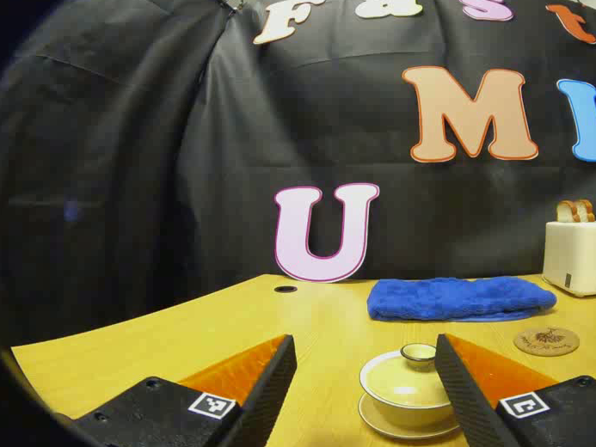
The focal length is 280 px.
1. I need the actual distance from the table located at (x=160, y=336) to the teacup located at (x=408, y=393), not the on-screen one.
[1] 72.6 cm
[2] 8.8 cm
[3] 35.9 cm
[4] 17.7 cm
3
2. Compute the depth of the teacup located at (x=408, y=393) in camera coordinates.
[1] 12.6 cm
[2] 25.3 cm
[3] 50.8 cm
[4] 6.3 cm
1
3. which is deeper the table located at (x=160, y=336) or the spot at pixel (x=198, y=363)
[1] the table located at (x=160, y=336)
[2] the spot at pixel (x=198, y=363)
1
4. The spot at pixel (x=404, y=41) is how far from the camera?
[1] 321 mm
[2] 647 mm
2
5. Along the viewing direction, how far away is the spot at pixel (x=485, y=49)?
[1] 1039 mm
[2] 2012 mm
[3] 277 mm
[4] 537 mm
4
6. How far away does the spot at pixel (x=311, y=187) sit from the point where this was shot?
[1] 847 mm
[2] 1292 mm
1
